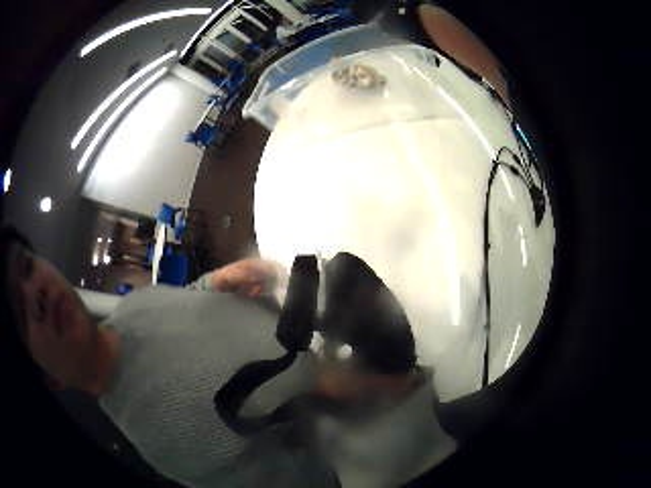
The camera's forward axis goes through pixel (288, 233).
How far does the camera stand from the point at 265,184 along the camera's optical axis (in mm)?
455

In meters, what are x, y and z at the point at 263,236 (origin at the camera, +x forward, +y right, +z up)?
(0.421, -0.068, -0.009)

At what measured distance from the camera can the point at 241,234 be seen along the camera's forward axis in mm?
2030

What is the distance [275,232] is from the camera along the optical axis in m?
0.401

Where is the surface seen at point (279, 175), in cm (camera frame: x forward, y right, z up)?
(42.9, -2.6, 16.3)

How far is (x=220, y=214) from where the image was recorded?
243.8cm

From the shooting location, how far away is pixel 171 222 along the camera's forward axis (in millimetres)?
2474

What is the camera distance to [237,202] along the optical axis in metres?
2.229

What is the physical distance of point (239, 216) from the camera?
7.001 ft

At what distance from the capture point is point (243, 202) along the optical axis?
2.139m

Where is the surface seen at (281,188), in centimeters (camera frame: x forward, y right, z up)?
(41.7, -1.9, 12.3)

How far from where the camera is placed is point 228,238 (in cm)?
218.2
